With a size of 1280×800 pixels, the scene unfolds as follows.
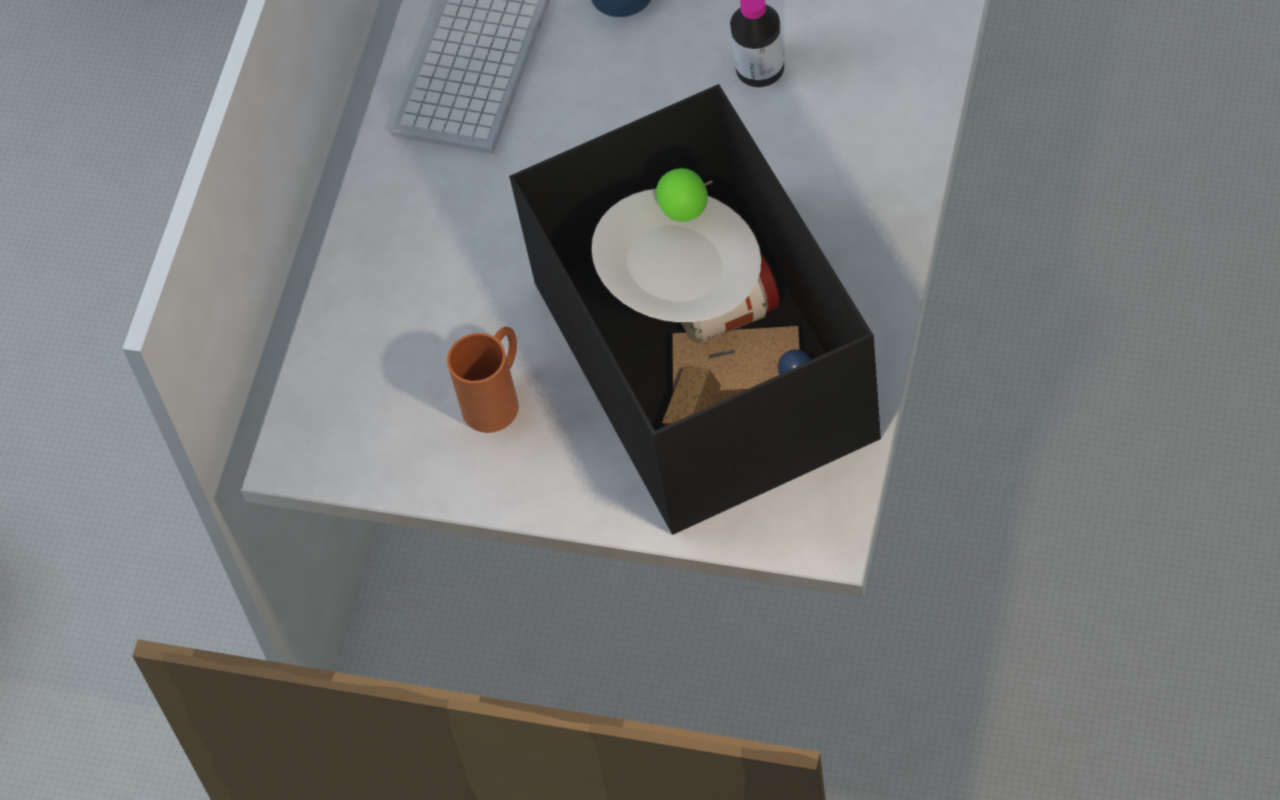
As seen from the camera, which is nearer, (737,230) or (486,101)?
(737,230)

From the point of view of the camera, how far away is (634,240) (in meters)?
3.445

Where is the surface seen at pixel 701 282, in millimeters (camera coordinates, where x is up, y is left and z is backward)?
(130, -68, -3421)

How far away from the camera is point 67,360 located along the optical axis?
14.552 ft

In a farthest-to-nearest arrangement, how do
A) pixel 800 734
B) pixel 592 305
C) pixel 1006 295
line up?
1. pixel 1006 295
2. pixel 800 734
3. pixel 592 305

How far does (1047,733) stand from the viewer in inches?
156.78

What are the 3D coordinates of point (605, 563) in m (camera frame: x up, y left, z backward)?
(-0.221, 0.047, -4.176)

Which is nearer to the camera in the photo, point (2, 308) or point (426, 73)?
point (426, 73)

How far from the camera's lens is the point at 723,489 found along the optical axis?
11.134 ft

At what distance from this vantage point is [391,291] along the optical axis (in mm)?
3631

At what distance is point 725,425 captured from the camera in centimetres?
328.6

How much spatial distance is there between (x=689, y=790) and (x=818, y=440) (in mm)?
423

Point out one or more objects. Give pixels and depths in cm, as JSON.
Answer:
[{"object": "keyboard", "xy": [469, 72], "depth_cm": 376.5}, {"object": "mug", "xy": [485, 379], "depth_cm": 342.5}]

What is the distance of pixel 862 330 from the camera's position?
129.76 inches

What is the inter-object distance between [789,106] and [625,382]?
584 millimetres

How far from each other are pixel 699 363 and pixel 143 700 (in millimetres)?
1086

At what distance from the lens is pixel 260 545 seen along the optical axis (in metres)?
3.742

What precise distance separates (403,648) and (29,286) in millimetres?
847
